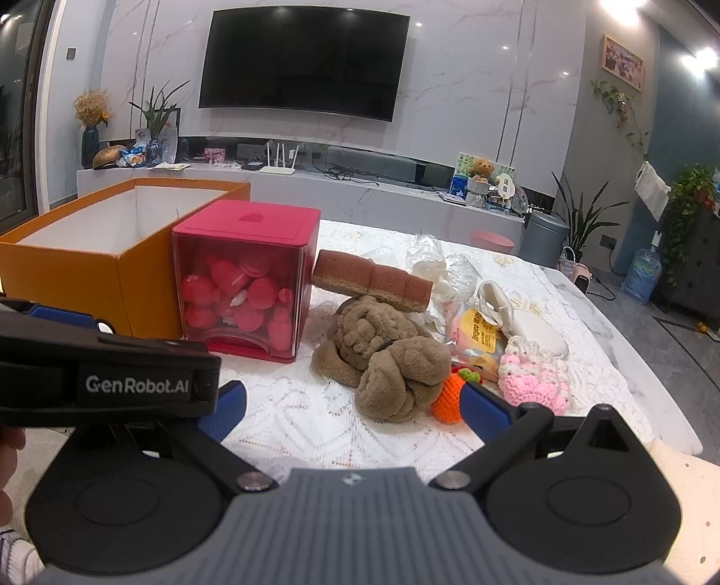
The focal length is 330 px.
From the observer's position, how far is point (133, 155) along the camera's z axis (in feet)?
5.72

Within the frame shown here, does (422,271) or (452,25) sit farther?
(452,25)

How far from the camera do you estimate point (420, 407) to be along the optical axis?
0.880 ft

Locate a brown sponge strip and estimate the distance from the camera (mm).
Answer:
[373,278], 334 mm

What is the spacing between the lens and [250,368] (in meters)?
0.30

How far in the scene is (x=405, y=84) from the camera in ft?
5.39

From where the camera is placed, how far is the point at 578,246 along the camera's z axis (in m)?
1.86

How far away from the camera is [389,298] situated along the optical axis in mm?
335

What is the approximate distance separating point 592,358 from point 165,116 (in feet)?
7.85

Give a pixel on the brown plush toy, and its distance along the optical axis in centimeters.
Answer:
[386, 356], 27.0 centimeters

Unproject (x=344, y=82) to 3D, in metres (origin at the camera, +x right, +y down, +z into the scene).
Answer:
(-0.053, -1.228, 1.580)

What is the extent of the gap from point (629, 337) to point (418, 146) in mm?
1678

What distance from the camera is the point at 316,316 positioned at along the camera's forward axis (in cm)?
38.2

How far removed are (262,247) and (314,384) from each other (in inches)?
5.00

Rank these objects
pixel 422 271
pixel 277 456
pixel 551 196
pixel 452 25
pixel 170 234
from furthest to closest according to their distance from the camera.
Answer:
pixel 551 196
pixel 452 25
pixel 422 271
pixel 170 234
pixel 277 456

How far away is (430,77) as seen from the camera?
1.60 meters

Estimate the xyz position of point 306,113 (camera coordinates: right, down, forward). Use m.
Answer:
(-0.280, -1.130, 1.761)

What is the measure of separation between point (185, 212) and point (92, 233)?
0.483 ft

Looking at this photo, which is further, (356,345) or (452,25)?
(452,25)
